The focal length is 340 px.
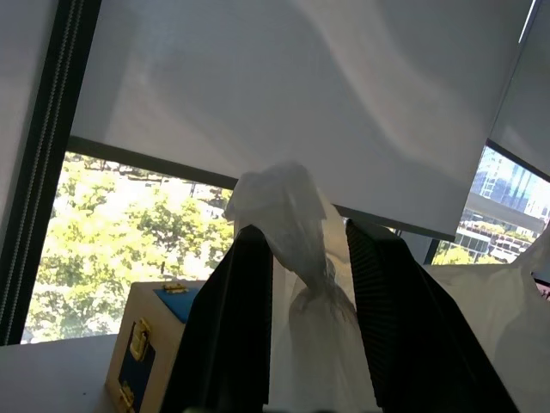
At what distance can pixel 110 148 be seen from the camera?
57.2 centimetres

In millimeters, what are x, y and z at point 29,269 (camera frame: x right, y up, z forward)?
(-392, -100, 536)

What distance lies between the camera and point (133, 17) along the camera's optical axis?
53.1cm

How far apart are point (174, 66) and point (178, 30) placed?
2.34 inches

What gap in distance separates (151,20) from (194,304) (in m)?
0.606

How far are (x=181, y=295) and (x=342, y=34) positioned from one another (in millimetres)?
684

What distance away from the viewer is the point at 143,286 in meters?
0.389

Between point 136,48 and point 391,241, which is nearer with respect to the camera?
point 391,241

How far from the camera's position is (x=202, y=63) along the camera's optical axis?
0.611 metres

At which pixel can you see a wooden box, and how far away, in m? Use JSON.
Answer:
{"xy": [145, 352], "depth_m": 0.359}

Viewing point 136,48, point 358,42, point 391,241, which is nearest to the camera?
point 391,241

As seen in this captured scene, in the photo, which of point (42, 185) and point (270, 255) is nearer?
point (270, 255)

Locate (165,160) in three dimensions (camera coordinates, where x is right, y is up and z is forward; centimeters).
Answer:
(-20.3, 8.7, 62.9)

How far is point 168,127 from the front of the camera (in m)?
0.608

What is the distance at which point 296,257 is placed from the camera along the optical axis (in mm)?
95

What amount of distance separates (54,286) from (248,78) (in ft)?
1.835

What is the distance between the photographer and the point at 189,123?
62.8 cm

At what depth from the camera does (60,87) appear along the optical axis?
49.1 cm
